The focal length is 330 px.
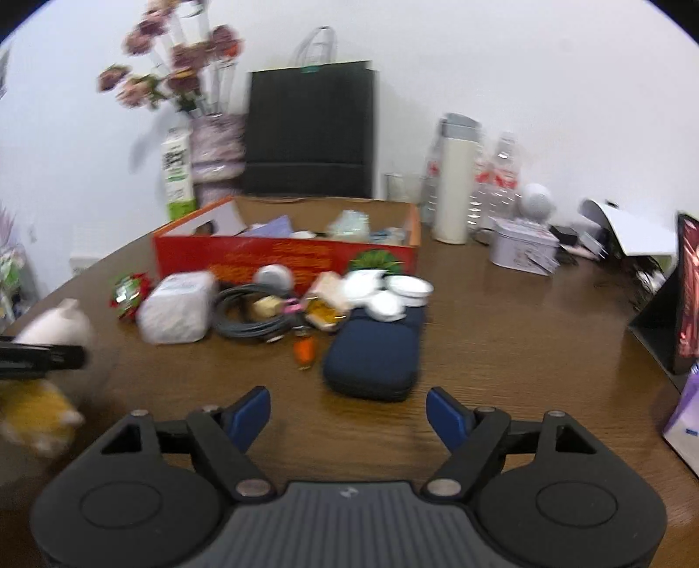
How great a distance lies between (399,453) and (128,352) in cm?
26.4

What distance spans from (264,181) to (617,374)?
647 millimetres

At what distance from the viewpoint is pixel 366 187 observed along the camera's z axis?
0.556m

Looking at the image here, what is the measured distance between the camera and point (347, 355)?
238 mm

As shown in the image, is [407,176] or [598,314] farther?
[407,176]

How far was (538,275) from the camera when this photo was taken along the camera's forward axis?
451 millimetres

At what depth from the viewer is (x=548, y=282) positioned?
428 mm

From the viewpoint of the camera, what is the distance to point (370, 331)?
259 mm

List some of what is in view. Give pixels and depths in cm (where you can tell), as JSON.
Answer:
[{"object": "navy pouch", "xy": [373, 356], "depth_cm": 23.7}, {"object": "coiled grey cable", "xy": [251, 312]}, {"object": "red cardboard box", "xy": [279, 258], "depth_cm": 33.1}]

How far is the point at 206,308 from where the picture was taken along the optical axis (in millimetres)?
282

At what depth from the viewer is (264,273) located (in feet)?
1.103

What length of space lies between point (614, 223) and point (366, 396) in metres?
0.594

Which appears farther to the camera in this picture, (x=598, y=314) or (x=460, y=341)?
(x=598, y=314)

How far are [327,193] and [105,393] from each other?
0.495 meters

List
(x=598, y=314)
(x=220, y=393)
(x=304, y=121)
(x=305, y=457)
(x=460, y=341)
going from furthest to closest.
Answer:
(x=304, y=121) → (x=598, y=314) → (x=460, y=341) → (x=220, y=393) → (x=305, y=457)

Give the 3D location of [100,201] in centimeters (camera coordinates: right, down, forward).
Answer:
(-84.2, -38.0, 79.9)

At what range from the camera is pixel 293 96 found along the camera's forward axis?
49.9cm

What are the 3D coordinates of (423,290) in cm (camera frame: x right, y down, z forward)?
(6.6, -2.1, 29.0)
